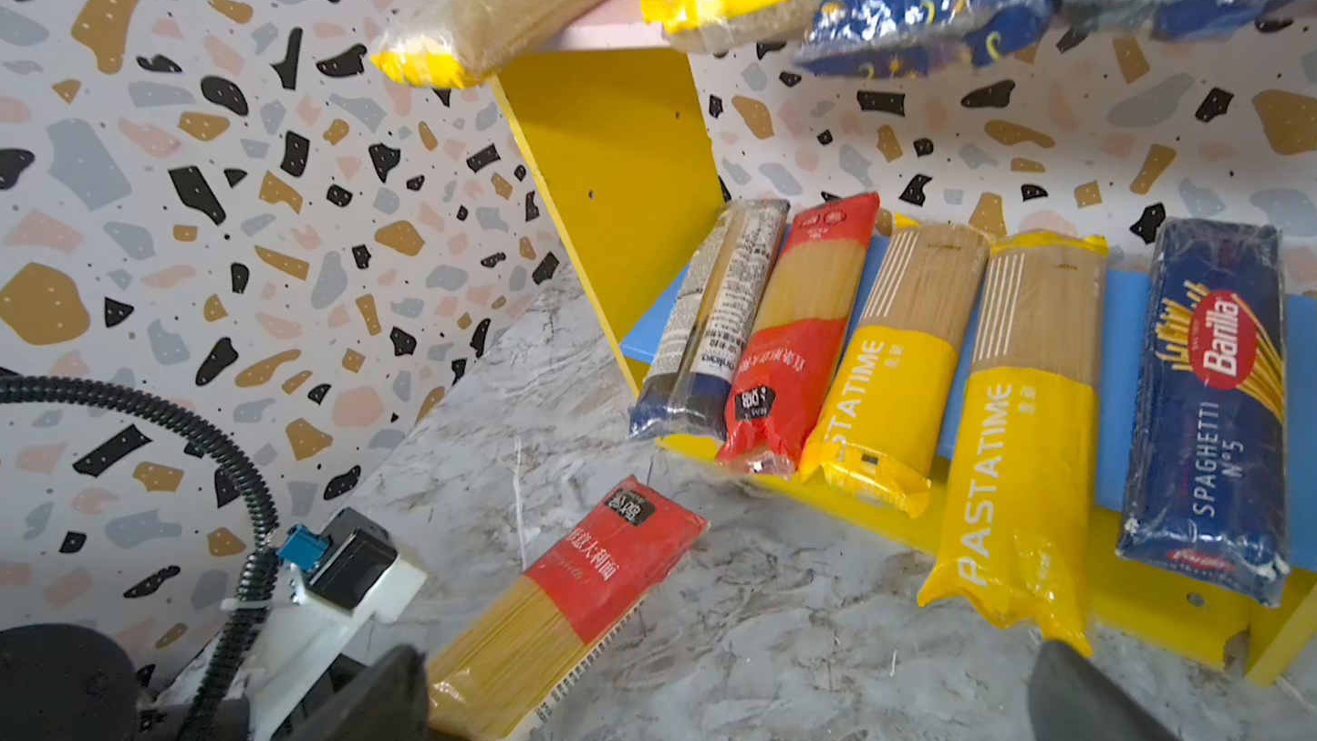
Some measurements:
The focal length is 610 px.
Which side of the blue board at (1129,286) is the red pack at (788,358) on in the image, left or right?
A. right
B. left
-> B.
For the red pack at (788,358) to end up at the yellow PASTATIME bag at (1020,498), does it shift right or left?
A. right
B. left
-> A.
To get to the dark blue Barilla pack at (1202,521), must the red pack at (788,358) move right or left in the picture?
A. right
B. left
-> A.
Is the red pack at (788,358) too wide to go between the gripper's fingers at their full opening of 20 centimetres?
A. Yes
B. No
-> B.
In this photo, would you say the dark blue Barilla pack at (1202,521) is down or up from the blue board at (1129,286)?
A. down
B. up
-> A.
